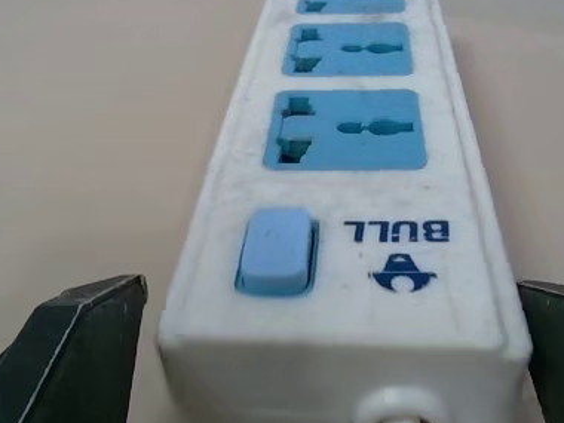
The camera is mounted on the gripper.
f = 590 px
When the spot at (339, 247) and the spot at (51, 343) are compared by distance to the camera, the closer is the spot at (51, 343).
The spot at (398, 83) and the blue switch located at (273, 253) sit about 2.5 inches from each other.
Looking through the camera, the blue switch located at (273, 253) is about 3.5 inches away.
